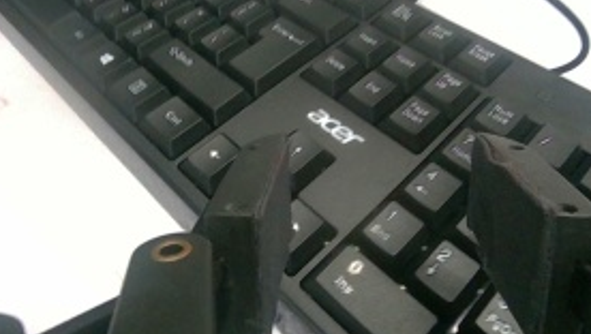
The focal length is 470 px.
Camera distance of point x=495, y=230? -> Approx. 8.4 centimeters.
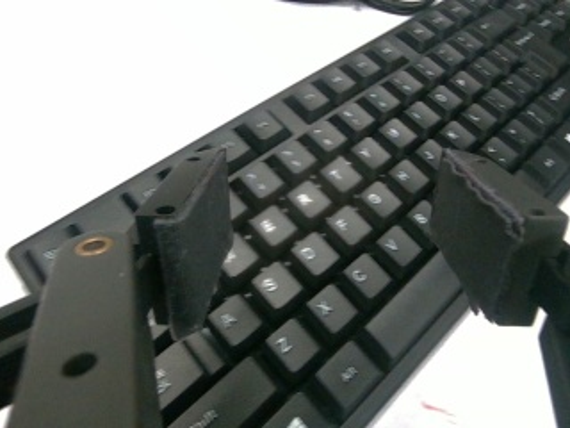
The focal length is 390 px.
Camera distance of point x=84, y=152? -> Approx. 18.5 centimeters.
